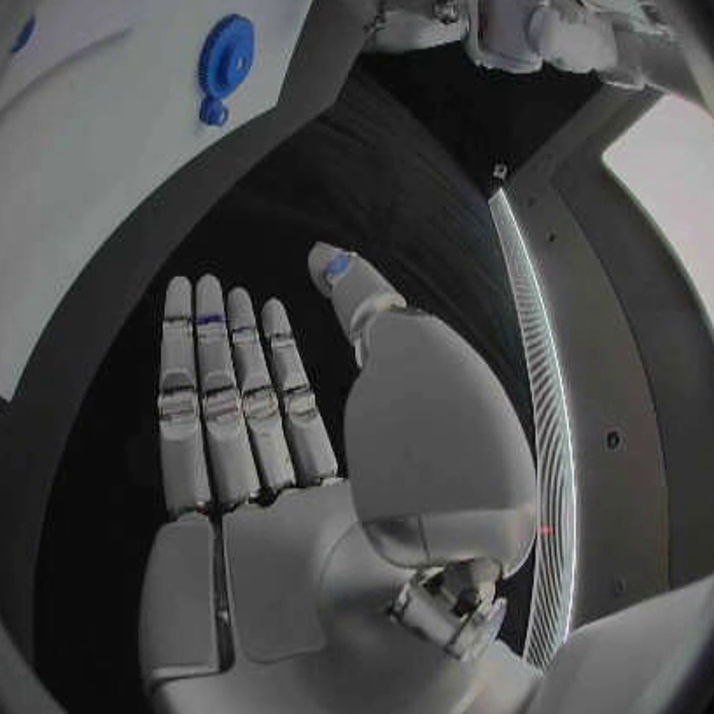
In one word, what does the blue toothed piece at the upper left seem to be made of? Plastic
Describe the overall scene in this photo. A grey robotic hand with jointed fingers and a bulky thumb is seen against a very dark background. A blue gear-shaped piece lies on a pale surface at the upper left, and a bright curved strip with fine lines runs down the right side. More pale mechanical parts are visible along the top edge.
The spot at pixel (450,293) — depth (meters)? Somewhere near 1.10 m.
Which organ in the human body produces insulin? The pancreas
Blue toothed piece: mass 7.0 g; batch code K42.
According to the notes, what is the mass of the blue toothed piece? The blue toothed piece has a mass of 7.0 g.
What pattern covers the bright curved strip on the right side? Fine parallel lines
